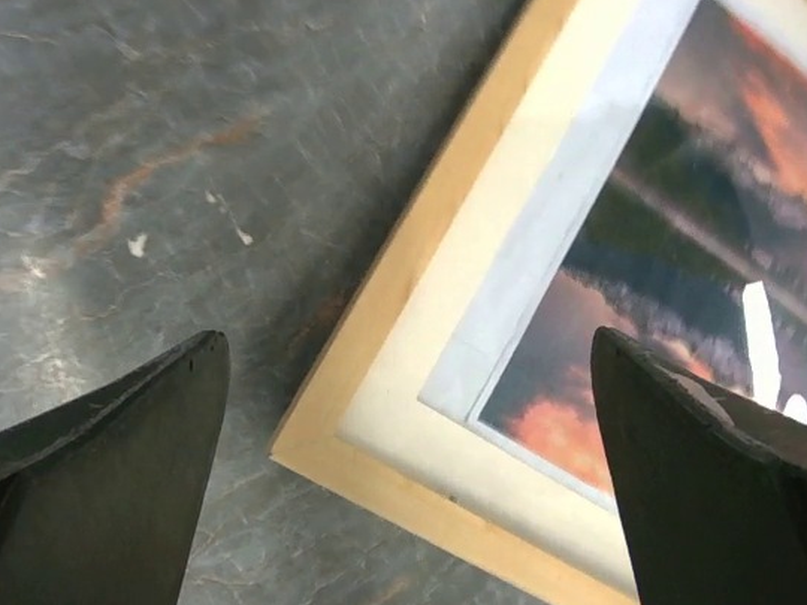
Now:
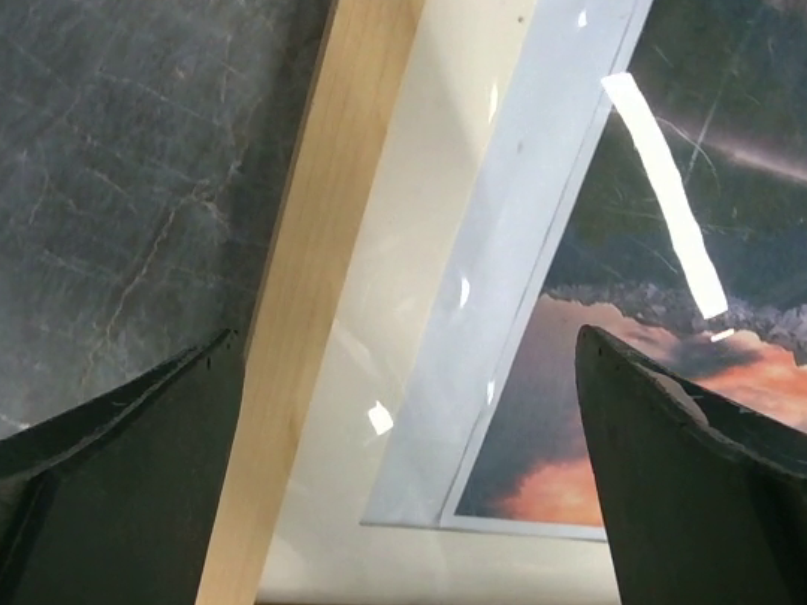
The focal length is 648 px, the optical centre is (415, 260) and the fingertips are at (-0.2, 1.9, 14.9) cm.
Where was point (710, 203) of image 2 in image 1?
[660, 246]
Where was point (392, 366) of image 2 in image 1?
[464, 280]
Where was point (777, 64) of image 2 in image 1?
[698, 178]
